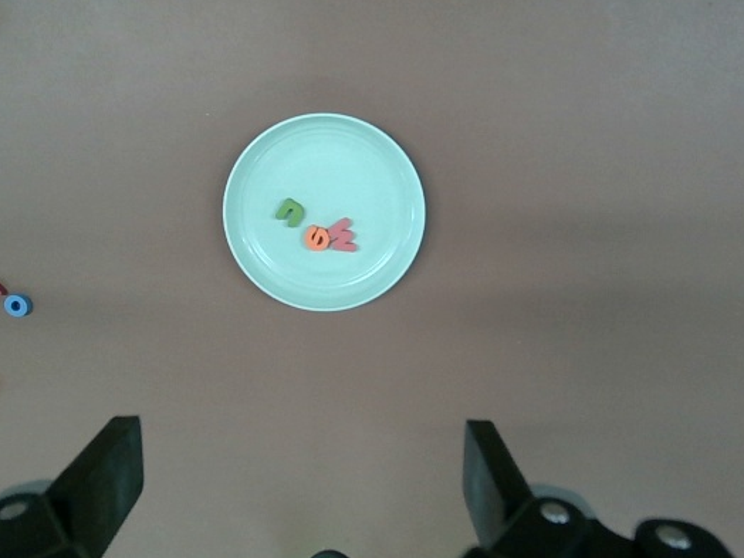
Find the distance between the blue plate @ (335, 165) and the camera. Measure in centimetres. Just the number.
54.9
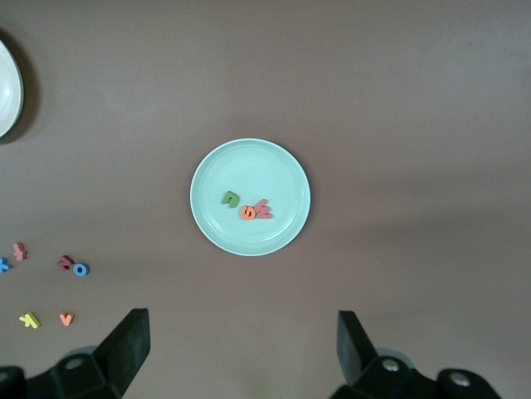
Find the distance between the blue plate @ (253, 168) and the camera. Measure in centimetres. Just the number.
53.9
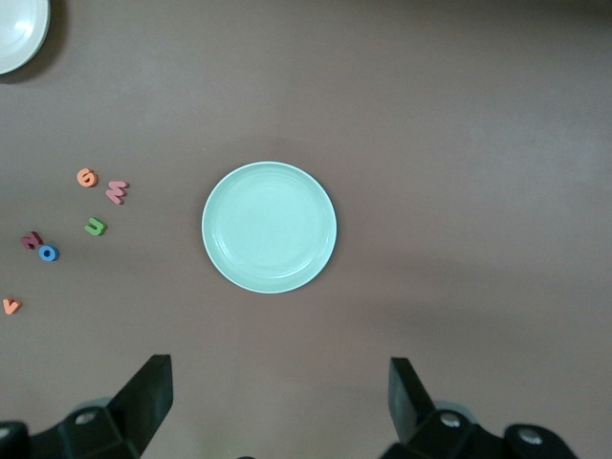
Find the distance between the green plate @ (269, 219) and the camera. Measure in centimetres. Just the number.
56.6
